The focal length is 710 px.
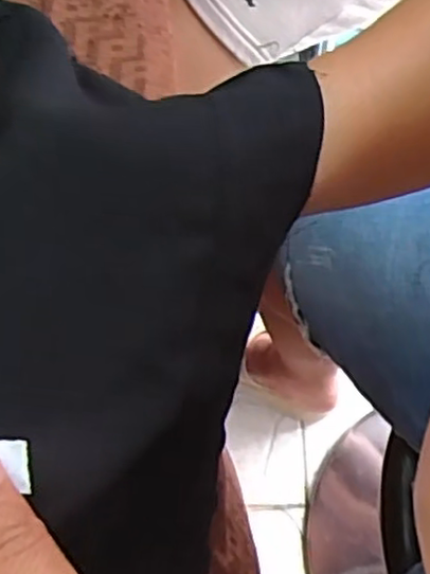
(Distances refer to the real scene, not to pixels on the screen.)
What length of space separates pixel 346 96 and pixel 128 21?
18.2 cm

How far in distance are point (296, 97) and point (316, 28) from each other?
1.348 feet

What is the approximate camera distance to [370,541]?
91.7 cm

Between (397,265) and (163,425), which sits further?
(397,265)

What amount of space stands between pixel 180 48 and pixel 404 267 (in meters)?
0.265

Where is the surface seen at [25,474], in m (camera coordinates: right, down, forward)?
(-0.044, 0.043, 0.174)

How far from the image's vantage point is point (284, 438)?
979 millimetres

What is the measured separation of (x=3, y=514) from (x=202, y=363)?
0.069 metres

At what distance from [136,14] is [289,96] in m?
0.177

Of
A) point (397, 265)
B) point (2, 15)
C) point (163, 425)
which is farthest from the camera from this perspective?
point (397, 265)

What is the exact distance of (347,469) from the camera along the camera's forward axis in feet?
3.261

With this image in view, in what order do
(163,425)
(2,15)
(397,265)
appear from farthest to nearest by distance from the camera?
(397,265) > (2,15) > (163,425)

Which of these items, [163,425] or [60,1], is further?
[60,1]

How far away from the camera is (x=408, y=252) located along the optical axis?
456mm

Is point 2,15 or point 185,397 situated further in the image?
point 2,15

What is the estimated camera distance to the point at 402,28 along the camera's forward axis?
261 mm

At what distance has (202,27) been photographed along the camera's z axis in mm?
568

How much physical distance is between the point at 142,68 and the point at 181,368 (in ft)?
0.698

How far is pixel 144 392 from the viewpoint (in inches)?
7.69

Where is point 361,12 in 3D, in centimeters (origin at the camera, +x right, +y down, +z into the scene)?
(13.1, -24.5, 60.6)

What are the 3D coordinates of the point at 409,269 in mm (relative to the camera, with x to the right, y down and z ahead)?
(126, -12, 453)

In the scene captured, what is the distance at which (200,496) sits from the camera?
10.11 inches

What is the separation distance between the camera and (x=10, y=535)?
15.5 cm
